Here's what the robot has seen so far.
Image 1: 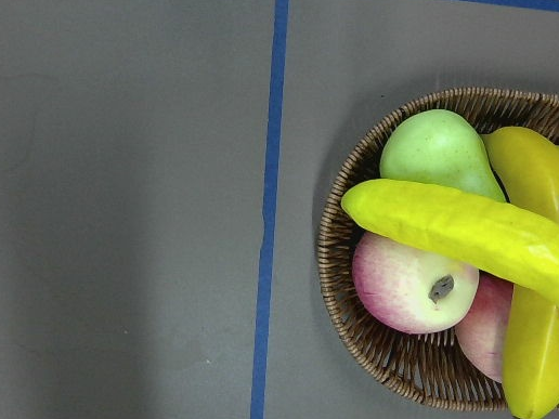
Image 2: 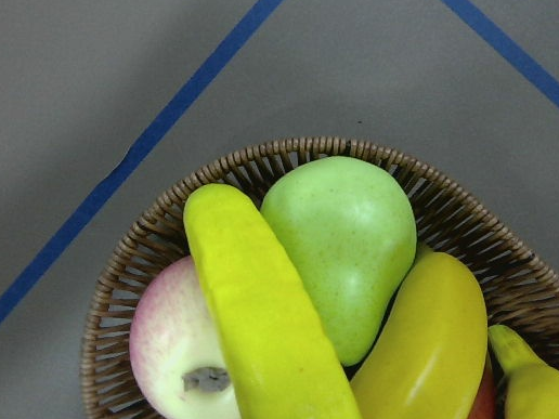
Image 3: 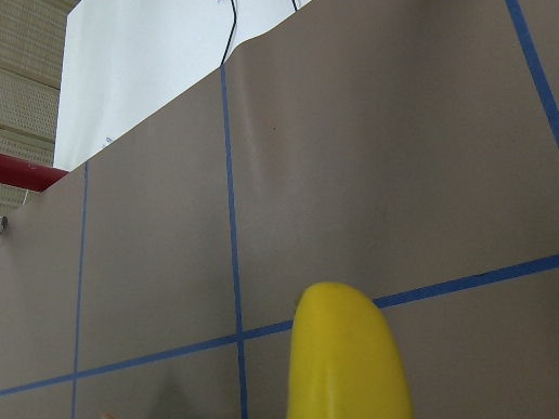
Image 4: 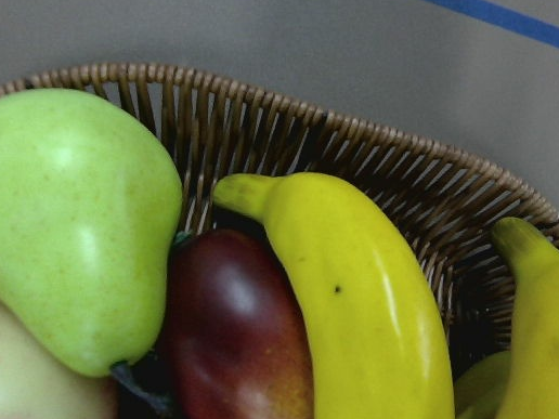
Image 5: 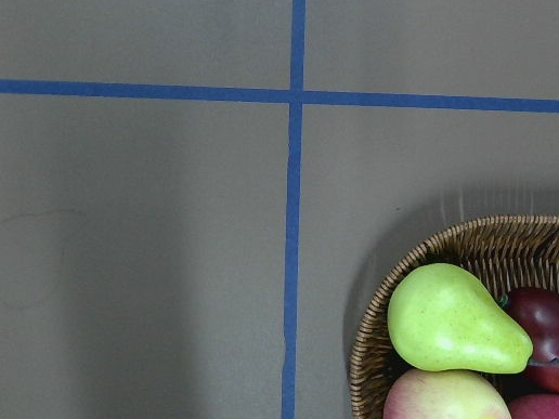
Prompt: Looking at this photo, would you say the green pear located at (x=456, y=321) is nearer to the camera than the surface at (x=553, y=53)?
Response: yes

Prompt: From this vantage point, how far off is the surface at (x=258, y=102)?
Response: 372 mm

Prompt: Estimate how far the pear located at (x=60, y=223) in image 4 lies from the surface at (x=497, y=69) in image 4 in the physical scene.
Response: 206 mm

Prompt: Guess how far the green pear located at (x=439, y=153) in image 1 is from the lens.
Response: 310 mm

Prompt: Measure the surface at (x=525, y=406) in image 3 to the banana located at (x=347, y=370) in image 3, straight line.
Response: 306 mm

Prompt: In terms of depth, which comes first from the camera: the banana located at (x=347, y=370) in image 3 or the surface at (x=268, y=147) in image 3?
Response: the banana located at (x=347, y=370) in image 3

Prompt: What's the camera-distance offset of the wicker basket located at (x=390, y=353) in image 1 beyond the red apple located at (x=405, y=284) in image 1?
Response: 56 mm

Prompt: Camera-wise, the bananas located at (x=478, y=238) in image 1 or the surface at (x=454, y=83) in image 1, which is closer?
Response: the bananas located at (x=478, y=238) in image 1

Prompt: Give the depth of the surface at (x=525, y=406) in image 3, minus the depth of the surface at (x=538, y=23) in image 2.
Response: 117 mm

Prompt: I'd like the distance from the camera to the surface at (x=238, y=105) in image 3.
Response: 703 mm

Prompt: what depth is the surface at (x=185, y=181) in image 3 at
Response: 753 mm

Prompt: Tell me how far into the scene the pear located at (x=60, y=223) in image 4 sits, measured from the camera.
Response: 140 mm

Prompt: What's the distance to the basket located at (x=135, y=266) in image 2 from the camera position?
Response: 259 mm

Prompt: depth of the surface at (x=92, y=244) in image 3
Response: 910 mm

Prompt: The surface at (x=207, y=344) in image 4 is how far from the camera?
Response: 158 mm

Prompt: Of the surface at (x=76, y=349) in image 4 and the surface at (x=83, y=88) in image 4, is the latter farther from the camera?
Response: yes

